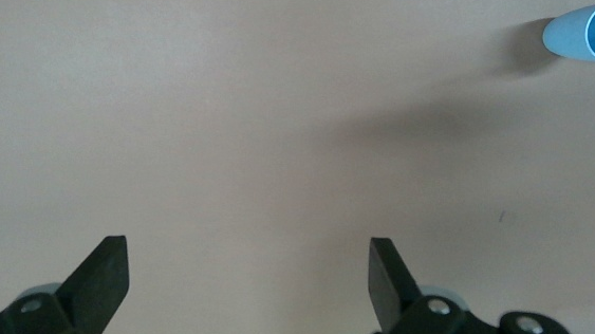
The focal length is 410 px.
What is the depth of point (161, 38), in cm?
61.0
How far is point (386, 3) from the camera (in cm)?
59.9
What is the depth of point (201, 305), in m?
0.664
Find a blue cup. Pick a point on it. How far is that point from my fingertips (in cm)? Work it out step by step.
Where the fingertips would meet: pixel (248, 261), depth ≈ 16.4 cm
Blue cup: pixel (580, 36), depth ≈ 50.7 cm
Ahead = object depth − fingertip depth = 50.7 − 16.4 = 34.3 cm
Right of the fingertips ≈ 39.3 cm
Down from the fingertips ≈ -15.0 cm
Straight-line distance = √(ahead² + right² + down²) = √(34.3² + 39.3² + (-15.0)²) = 54.3 cm
